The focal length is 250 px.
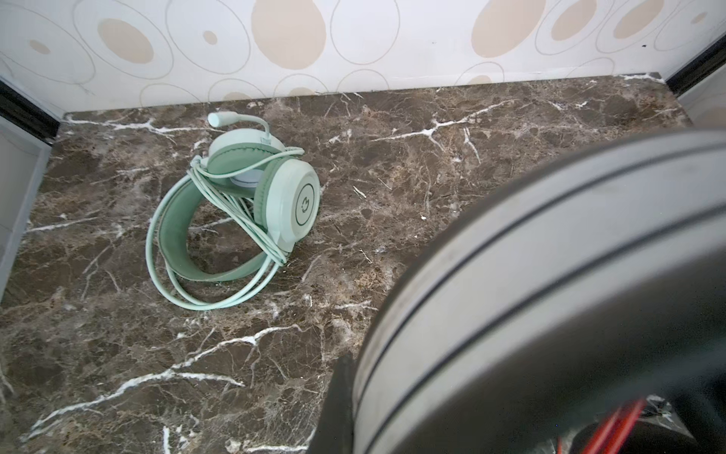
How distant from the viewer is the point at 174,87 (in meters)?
0.419

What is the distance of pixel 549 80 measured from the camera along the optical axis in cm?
48.9

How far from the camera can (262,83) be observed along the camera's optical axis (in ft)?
1.420

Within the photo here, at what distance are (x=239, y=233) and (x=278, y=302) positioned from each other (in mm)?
111

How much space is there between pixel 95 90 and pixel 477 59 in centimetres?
63.1

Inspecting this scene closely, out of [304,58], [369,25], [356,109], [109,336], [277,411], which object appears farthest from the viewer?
[356,109]

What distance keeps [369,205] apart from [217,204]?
0.202 m

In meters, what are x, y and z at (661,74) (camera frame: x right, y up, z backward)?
(0.601, 0.283, -0.504)

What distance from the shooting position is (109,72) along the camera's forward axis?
1.262 ft

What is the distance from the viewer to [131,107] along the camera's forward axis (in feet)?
1.435

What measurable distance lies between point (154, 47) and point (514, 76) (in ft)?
1.965

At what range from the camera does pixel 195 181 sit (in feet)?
1.018

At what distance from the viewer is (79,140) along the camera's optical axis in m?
0.407

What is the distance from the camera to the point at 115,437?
0.923 ft

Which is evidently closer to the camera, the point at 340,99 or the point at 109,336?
the point at 109,336

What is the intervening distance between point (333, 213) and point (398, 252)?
0.110 metres

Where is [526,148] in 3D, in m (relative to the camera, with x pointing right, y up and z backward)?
(0.284, 0.124, -0.432)

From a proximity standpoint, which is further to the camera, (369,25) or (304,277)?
(369,25)

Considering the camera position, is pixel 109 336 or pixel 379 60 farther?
pixel 379 60

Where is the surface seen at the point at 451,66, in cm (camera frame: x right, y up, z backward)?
(16.3, 26.4, -44.7)

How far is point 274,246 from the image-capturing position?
11.45 inches

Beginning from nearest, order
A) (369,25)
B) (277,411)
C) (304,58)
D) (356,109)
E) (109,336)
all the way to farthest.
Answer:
(277,411), (109,336), (369,25), (304,58), (356,109)

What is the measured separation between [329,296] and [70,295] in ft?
1.101
